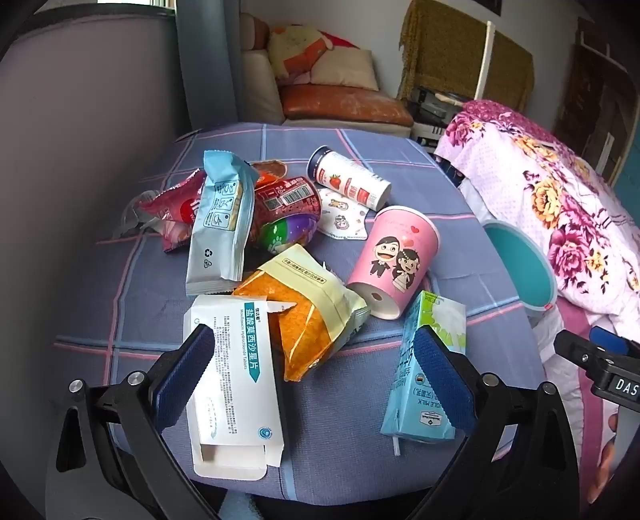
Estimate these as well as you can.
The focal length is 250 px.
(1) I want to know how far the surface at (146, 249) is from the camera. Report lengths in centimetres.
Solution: around 25.5cm
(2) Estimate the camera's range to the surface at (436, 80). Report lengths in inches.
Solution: around 47.5in
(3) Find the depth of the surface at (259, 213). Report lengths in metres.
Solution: around 0.233m
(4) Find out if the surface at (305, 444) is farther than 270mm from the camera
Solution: no
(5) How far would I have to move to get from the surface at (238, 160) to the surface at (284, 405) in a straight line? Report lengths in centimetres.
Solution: around 21.5cm
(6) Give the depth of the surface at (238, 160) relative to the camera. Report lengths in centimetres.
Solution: around 21.0cm
